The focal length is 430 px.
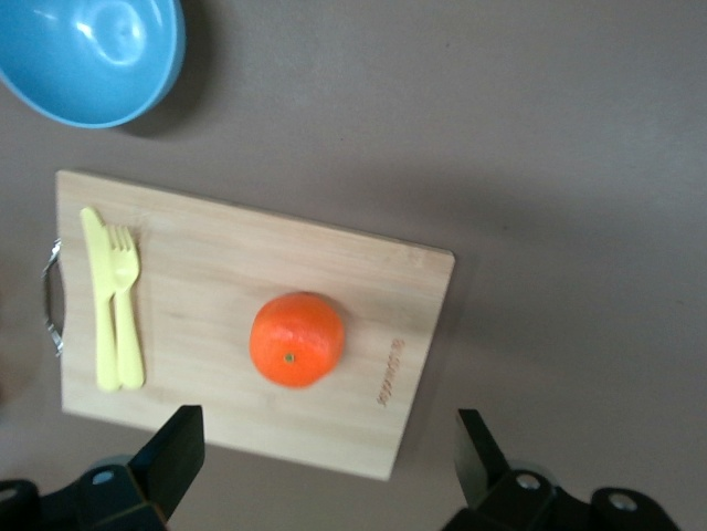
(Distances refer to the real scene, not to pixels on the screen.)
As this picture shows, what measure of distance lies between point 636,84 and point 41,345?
562 millimetres

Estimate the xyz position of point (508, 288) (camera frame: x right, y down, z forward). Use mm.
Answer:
(131, 15, 370)

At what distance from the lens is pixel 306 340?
1.050 feet

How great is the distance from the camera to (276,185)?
35.0cm

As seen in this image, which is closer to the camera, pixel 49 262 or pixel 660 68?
pixel 660 68

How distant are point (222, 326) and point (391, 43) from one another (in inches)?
10.61

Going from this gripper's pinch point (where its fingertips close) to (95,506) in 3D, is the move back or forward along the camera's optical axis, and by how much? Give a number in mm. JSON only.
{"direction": "back", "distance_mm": 70}

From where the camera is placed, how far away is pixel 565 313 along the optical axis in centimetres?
37.5

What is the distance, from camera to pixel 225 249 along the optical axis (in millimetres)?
356

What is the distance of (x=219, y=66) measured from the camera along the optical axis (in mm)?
325

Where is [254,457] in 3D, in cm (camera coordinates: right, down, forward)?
(-10.5, 19.2, 43.7)

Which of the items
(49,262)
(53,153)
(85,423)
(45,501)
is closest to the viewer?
(45,501)

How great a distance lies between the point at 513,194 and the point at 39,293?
16.92 inches

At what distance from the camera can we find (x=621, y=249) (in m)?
0.355

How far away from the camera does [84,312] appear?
381 millimetres

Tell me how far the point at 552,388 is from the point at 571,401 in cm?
2.4

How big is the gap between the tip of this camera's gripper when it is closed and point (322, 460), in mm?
288

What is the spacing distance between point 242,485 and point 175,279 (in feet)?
0.779

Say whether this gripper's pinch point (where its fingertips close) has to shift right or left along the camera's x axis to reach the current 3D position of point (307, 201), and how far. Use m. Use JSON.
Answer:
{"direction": "left", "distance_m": 0.030}

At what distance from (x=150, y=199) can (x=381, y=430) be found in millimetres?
291

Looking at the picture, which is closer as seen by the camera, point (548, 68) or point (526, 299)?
point (548, 68)

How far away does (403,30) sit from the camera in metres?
0.311

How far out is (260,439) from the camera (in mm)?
418

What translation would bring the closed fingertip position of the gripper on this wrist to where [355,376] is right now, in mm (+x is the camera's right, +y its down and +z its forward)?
(9, 35, 226)

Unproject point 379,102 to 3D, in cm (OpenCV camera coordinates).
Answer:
(1.7, -12.9, 32.8)

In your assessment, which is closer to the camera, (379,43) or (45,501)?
(45,501)

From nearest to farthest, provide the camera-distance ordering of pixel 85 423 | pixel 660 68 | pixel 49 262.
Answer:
pixel 660 68, pixel 49 262, pixel 85 423
